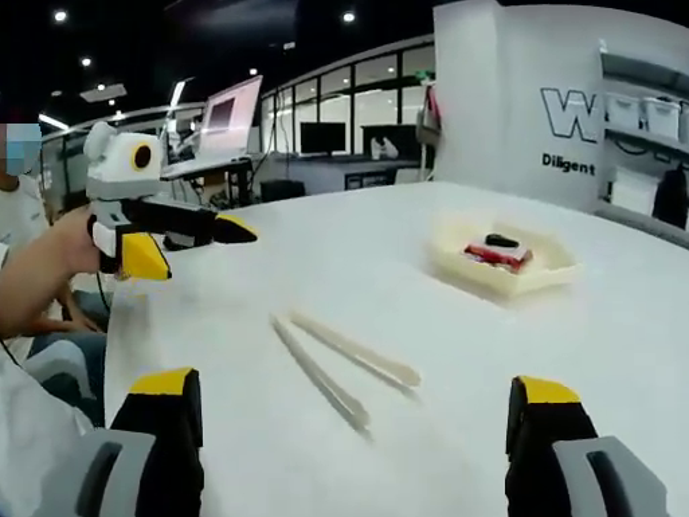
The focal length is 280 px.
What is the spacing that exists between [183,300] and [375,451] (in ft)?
0.836

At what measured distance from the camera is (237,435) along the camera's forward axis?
13.7cm

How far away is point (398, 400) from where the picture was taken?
16.6cm

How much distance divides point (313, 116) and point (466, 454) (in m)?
5.280

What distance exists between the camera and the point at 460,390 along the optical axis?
168mm

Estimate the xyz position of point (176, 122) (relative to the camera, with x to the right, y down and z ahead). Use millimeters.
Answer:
(-2932, -2321, 3880)

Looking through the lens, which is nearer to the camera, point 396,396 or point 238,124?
point 396,396

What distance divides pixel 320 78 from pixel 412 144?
288.2 centimetres

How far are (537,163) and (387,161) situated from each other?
139.7cm

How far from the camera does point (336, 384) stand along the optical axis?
182 millimetres

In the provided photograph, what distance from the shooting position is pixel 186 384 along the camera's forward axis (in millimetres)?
85

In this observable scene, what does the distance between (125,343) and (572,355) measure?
40.4cm

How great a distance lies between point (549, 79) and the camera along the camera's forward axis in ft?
5.353

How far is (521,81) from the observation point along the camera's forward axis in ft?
5.984

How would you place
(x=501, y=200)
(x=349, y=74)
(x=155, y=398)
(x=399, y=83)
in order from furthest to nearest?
(x=349, y=74), (x=399, y=83), (x=501, y=200), (x=155, y=398)

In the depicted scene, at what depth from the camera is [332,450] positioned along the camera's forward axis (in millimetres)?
132

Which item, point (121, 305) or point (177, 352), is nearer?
point (177, 352)

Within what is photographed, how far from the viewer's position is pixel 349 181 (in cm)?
227.1

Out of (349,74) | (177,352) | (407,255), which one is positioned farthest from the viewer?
(349,74)

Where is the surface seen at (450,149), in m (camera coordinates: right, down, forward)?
(1.003, -1.028, 2.417)

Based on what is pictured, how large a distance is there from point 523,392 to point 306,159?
2915mm

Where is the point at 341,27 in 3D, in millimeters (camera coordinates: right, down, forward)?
(-60, -3234, 3008)

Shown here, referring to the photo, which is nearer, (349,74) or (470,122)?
(470,122)
